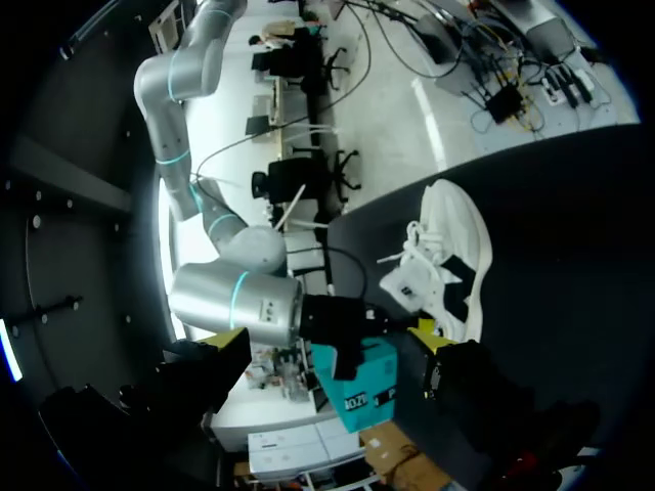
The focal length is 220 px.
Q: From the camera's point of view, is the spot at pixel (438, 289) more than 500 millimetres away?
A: no
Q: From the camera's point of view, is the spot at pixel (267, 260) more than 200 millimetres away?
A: yes
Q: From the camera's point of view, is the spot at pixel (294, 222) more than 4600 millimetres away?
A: no
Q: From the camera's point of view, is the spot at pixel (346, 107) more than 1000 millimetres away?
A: yes
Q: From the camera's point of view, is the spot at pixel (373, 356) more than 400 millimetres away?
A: yes
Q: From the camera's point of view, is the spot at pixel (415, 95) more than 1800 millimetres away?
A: no
